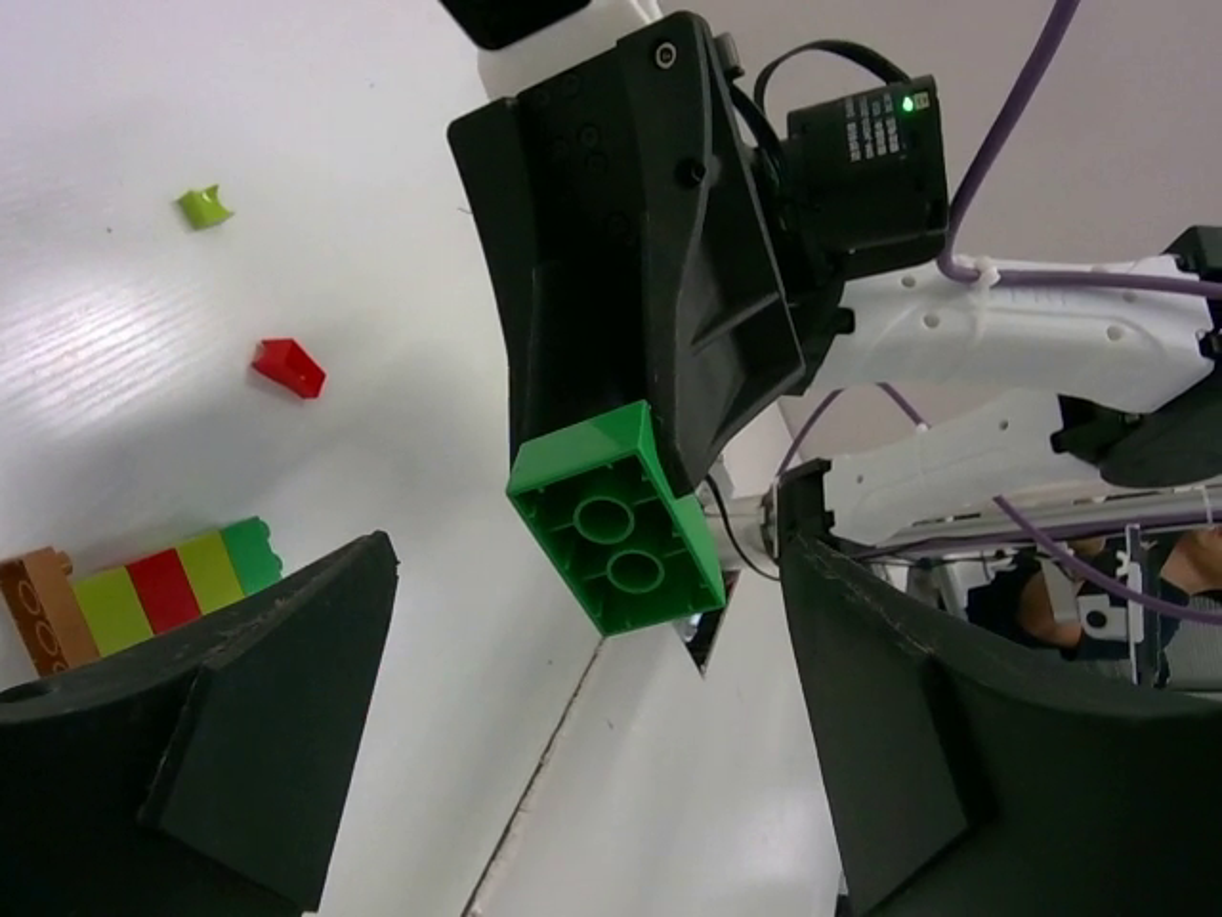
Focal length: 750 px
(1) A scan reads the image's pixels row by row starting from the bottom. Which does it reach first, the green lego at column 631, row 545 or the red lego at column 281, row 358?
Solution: the green lego
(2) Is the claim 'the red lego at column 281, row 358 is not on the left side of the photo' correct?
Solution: no
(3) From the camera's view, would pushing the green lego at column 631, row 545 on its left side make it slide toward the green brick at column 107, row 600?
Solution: no
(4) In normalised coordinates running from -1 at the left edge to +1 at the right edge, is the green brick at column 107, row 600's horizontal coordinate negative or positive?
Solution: negative
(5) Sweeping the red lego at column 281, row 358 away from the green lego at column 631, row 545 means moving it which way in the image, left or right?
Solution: left
